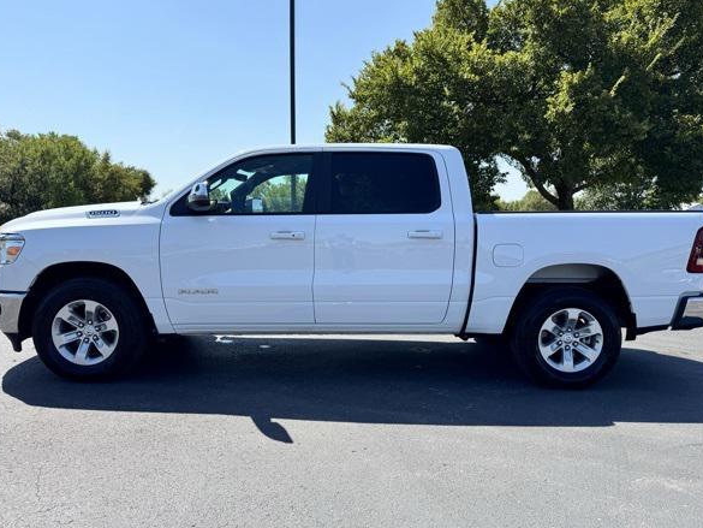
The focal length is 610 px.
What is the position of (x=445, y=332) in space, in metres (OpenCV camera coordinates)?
(0.81, 0.59, 5.20)

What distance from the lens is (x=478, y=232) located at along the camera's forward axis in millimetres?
5005

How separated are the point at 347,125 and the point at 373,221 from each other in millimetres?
14452

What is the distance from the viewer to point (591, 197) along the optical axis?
162ft

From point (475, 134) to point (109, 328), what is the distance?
11.5 meters

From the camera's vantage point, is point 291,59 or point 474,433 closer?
point 474,433

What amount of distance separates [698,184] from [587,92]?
4.34m

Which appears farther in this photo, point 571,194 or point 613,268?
point 571,194

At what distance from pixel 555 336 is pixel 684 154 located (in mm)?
11415

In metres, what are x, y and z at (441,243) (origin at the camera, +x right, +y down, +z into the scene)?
(0.74, -0.17, 4.99)

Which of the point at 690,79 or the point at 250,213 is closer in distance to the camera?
the point at 250,213

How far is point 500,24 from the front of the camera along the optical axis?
16683 millimetres

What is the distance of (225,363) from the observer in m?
5.92

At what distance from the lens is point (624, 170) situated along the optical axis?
16010 mm

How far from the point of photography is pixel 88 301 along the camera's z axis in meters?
5.07

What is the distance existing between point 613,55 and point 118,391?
44.4ft

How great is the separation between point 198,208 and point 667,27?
1437 cm

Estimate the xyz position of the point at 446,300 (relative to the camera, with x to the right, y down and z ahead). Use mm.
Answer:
(792, 301, 5048)

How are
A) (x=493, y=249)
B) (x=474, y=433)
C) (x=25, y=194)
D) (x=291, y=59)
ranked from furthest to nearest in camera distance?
(x=25, y=194) > (x=291, y=59) > (x=493, y=249) > (x=474, y=433)

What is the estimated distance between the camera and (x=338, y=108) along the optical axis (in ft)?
66.4

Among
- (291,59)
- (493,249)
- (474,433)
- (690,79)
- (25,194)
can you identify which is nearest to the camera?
(474,433)

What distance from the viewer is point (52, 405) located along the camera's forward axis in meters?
4.61

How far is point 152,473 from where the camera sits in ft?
11.5
